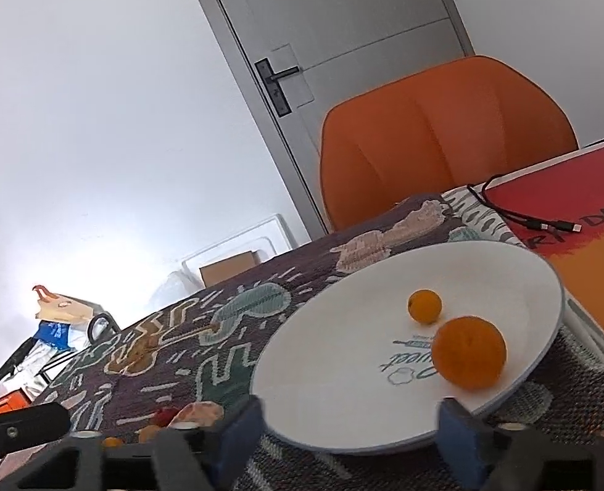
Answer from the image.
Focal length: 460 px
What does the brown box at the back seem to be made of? Cardboard
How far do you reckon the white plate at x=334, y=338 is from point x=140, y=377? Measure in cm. 26.2 centimetres
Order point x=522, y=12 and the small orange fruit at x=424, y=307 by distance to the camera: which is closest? the small orange fruit at x=424, y=307
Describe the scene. A tilted view shows a table covered with a dark patterned cloth, with a white dish holding two round orange items, one larger than the other. An orange chair stands behind the table, in front of a grey door and a white wall. A black cable lies on the right, and assorted items are piled on the left, with dark gripper parts along the bottom edge.
